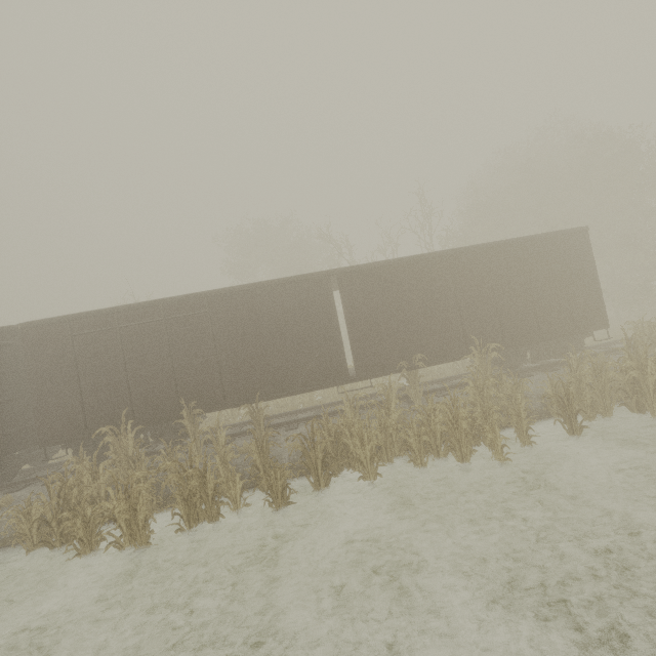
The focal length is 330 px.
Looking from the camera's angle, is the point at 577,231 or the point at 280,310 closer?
the point at 280,310

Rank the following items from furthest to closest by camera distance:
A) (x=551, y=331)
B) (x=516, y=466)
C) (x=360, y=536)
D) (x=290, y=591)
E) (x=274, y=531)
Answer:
(x=551, y=331), (x=516, y=466), (x=274, y=531), (x=360, y=536), (x=290, y=591)

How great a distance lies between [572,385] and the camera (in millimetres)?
8750

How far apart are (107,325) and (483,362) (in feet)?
37.7

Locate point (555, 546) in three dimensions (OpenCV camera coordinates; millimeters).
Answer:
(3380, 3258, 4883)

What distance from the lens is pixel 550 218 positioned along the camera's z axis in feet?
77.8

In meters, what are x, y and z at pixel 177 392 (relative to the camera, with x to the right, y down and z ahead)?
(-4.52, 1.93, 9.88)

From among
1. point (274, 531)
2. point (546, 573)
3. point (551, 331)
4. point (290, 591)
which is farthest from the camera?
point (551, 331)

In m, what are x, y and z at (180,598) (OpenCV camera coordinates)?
(-2.43, 4.46, 5.42)

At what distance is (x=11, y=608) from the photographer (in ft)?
19.6

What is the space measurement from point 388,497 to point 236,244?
1248 inches

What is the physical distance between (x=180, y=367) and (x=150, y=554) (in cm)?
475

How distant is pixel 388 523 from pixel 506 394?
5451 millimetres

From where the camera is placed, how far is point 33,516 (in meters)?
7.36

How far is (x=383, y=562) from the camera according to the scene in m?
5.30

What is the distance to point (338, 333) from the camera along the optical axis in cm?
1048

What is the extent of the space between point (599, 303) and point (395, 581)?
11.7m

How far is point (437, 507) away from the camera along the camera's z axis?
6480 millimetres

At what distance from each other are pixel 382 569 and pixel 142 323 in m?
8.90

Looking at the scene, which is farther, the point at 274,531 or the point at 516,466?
the point at 516,466

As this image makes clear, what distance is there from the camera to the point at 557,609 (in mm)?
3932

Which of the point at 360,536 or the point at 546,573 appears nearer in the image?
the point at 546,573

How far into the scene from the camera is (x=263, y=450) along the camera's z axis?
7.86 metres
